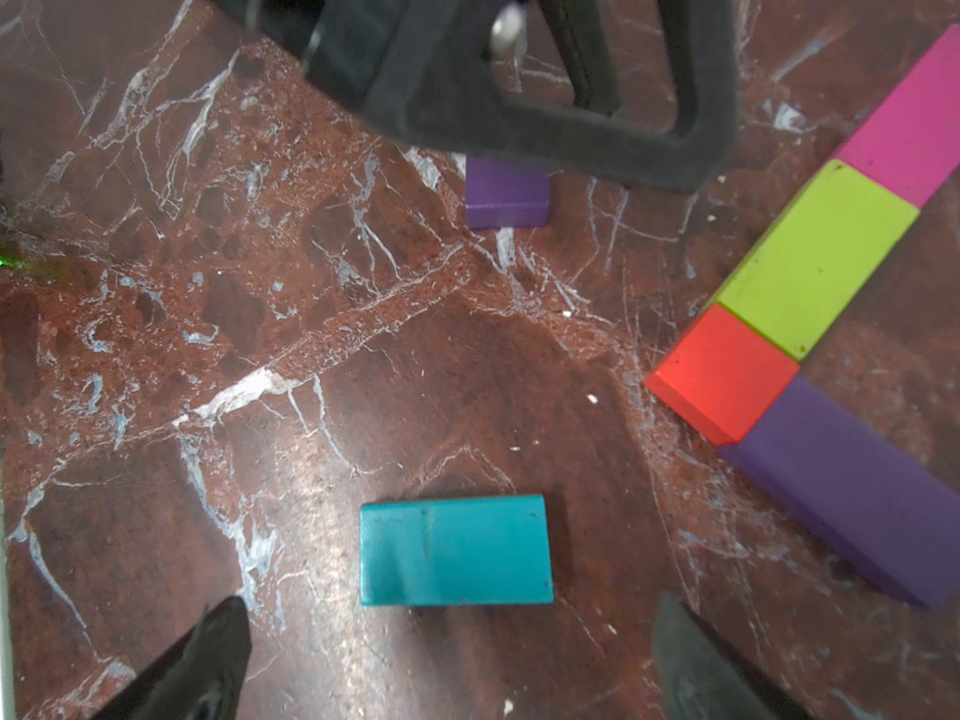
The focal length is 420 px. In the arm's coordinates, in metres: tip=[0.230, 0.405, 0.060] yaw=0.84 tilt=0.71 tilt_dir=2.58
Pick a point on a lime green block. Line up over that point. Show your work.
Lime green block: at (824, 246)
Where the gripper would land: (467, 579)
Offset right in the image ≈ 0.114 m
Offset up in the image ≈ 0.095 m
Image right, in the arm's axes = (cos(yaw), sin(yaw)) = (cos(0.84), sin(0.84)) = (0.667, 0.745)
Image up, in the arm's axes = (-sin(yaw), cos(yaw)) = (-0.745, 0.667)
Move = offset right · image right + offset up · image up = 0.114 · (0.667, 0.745) + 0.095 · (-0.745, 0.667) = (0.005, 0.148) m
Target = tip + move = (0.230, 0.405) + (0.005, 0.148) = (0.235, 0.553) m
Distance to move = √(0.005² + 0.148²) = 0.148 m
Lined up before the move (within 0.02 m)? 0.148 ≥ 0.02, so no
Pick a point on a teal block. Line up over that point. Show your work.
Teal block: at (443, 552)
Where the gripper would land: (467, 579)
Offset right in the image ≈ -0.007 m
Offset up in the image ≈ 0.007 m
Image right, in the arm's axes = (cos(yaw), sin(yaw)) = (cos(0.84), sin(0.84)) = (0.667, 0.745)
Image up, in the arm's axes = (-sin(yaw), cos(yaw)) = (-0.745, 0.667)
Move = offset right · image right + offset up · image up = -0.007 · (0.667, 0.745) + 0.007 · (-0.745, 0.667) = (-0.010, -0.001) m
Target = tip + move = (0.230, 0.405) + (-0.010, -0.001) = (0.220, 0.404) m
Distance to move = √((-0.010)² + (-0.001)²) = 0.010 m
Lined up before the move (within 0.02 m)? 0.010 < 0.02, so yes
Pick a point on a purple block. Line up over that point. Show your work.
Purple block: at (894, 521)
Where the gripper would land: (467, 579)
Offset right in the image ≈ 0.119 m
Offset up in the image ≈ 0.018 m
Image right, in the arm's axes = (cos(yaw), sin(yaw)) = (cos(0.84), sin(0.84)) = (0.667, 0.745)
Image up, in the arm's axes = (-sin(yaw), cos(yaw)) = (-0.745, 0.667)
Move = offset right · image right + offset up · image up = 0.119 · (0.667, 0.745) + 0.018 · (-0.745, 0.667) = (0.066, 0.101) m
Target = tip + move = (0.230, 0.405) + (0.066, 0.101) = (0.296, 0.506) m
Distance to move = √(0.066² + 0.101²) = 0.121 m
Lined up before the move (within 0.02 m)? 0.121 ≥ 0.02, so no
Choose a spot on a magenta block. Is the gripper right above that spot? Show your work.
Magenta block: at (906, 148)
Where the gripper would land: (467, 579)
Offset right in the image ≈ 0.142 m
Offset up in the image ≈ 0.125 m
Image right, in the arm's axes = (cos(yaw), sin(yaw)) = (cos(0.84), sin(0.84)) = (0.667, 0.745)
Image up, in the arm's axes = (-sin(yaw), cos(yaw)) = (-0.745, 0.667)
Move = offset right · image right + offset up · image up = 0.142 · (0.667, 0.745) + 0.125 · (-0.745, 0.667) = (0.002, 0.189) m
Target = tip + move = (0.230, 0.405) + (0.002, 0.189) = (0.232, 0.594) m
Distance to move = √(0.002² + 0.189²) = 0.189 m
Lined up (within 0.02 m)? 0.189 ≥ 0.02, so no
